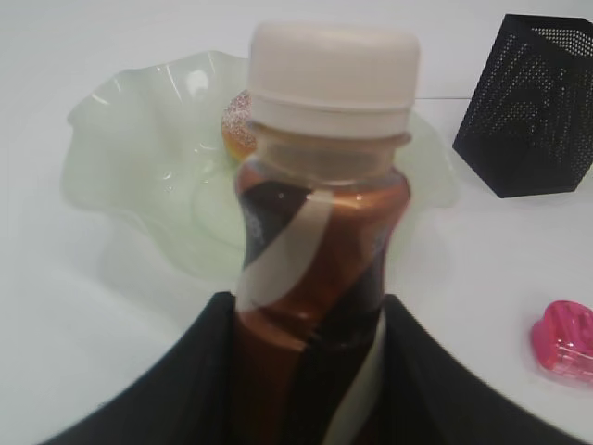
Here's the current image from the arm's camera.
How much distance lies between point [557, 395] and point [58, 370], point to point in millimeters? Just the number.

230

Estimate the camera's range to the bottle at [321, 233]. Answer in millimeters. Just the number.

80

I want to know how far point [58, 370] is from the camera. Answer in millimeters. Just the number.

199

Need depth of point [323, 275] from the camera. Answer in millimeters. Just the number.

83

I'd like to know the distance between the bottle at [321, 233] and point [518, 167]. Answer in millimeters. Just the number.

291

